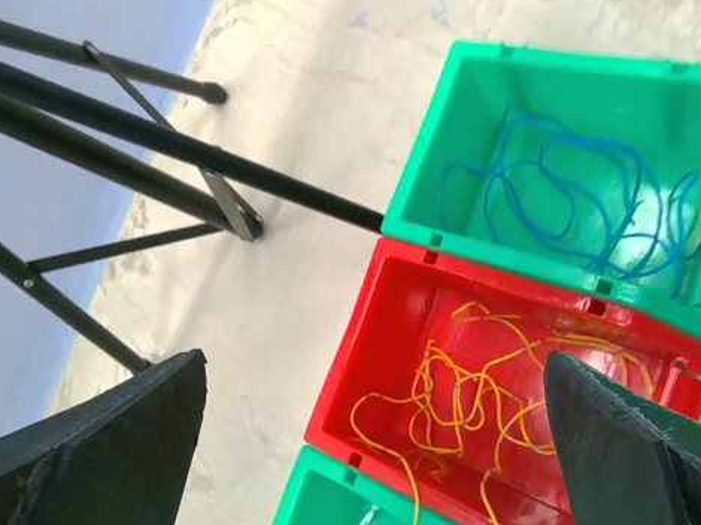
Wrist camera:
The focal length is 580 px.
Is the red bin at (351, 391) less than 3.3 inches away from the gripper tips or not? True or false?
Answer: false
